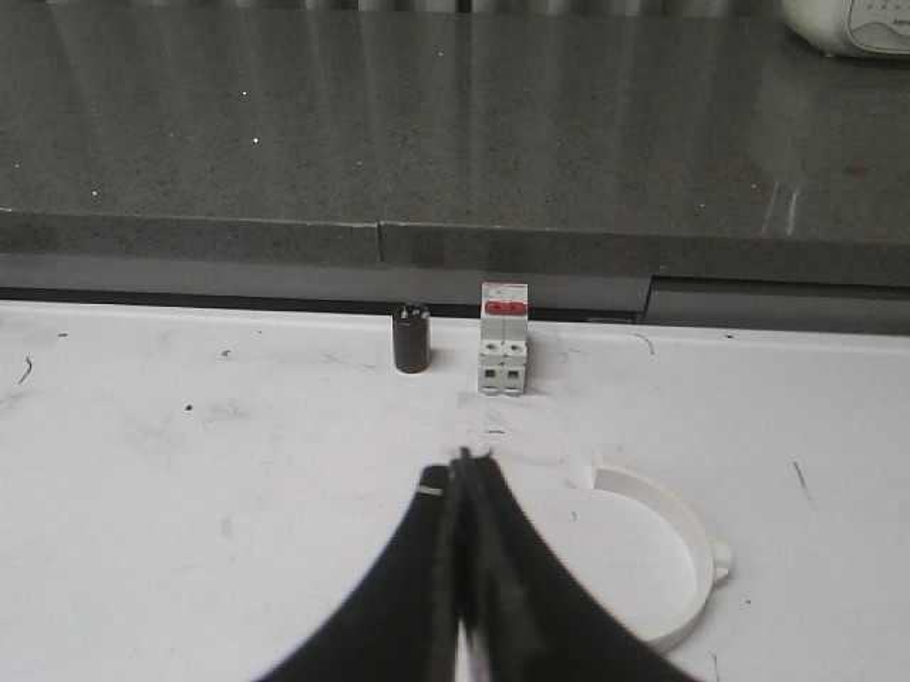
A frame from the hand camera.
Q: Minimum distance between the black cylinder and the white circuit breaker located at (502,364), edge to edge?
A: Approx. 1.7 inches
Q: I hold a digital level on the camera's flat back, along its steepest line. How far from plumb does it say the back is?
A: Approx. 40°
